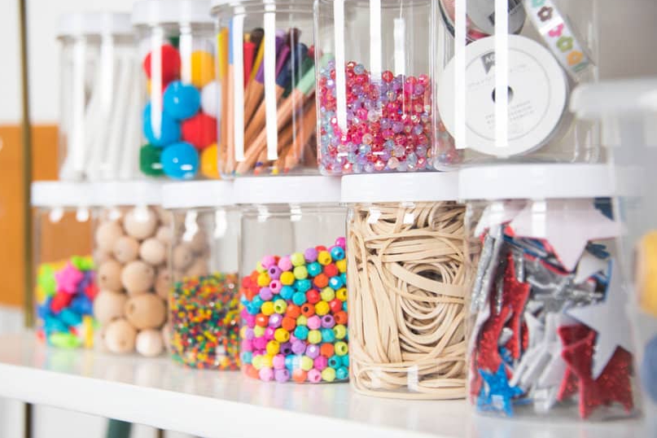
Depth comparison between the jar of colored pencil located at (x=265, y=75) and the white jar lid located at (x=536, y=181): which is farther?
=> jar of colored pencil
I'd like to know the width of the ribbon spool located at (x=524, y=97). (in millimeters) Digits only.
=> 69
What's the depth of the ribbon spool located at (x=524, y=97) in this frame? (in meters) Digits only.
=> 0.820
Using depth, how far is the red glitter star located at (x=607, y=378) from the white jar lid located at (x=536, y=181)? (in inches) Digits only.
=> 4.3
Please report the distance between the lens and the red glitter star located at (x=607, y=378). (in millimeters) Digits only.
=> 807
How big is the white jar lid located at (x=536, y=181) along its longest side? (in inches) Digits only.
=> 3.1
